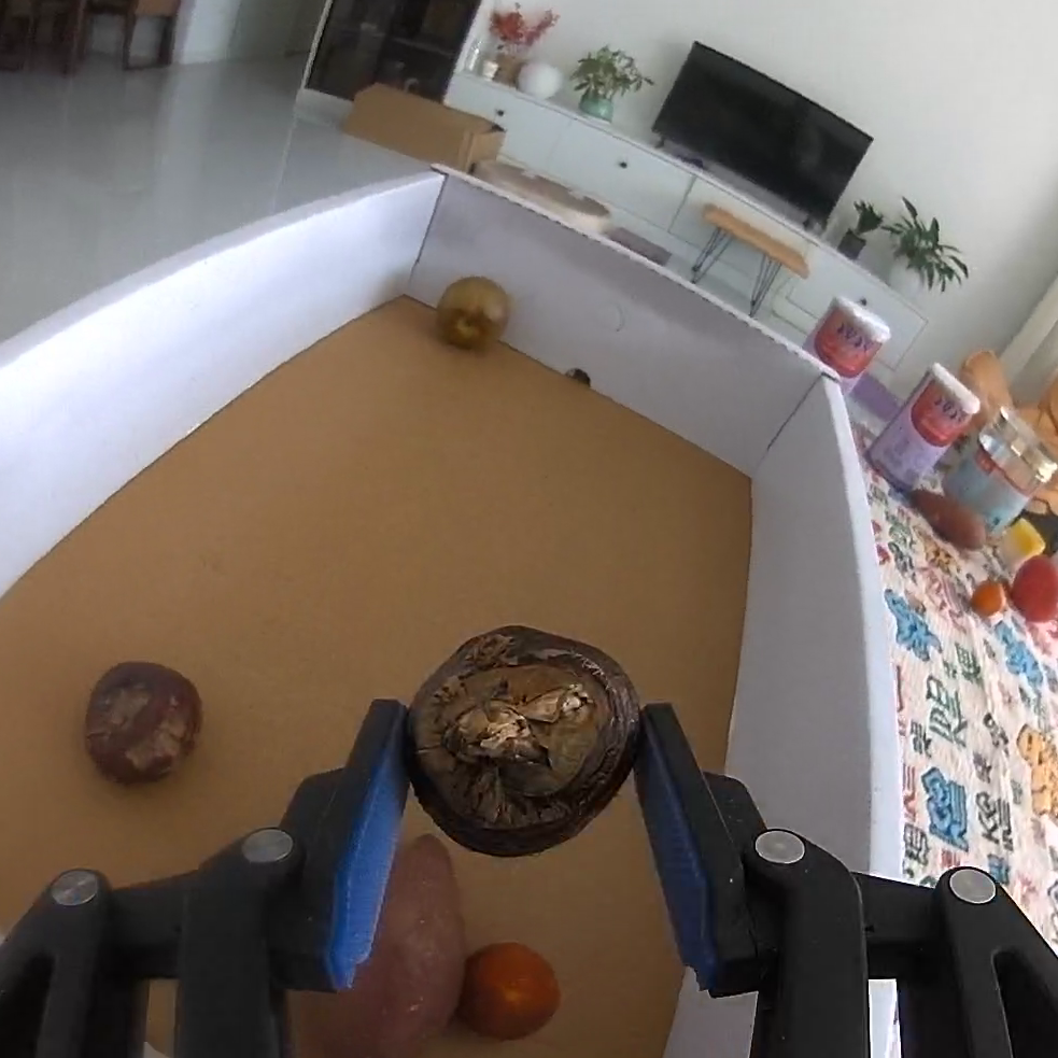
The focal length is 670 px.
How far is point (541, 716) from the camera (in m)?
0.101
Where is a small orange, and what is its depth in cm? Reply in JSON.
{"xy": [511, 995], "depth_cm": 15.5}
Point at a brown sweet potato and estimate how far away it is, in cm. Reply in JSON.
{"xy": [404, 995], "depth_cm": 13.9}
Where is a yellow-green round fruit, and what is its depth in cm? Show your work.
Location: (475, 305)
Opposite edges: (438, 301), (506, 323)
Size in the image = √((506 - 438)² + (323 - 301)²) = 71 px
True size ≈ 4.5 cm
Distance = focal length × true size / size in the image = 670 × 4.5 / 71 = 42.5 cm
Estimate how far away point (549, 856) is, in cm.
21.5
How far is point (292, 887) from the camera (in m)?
0.069
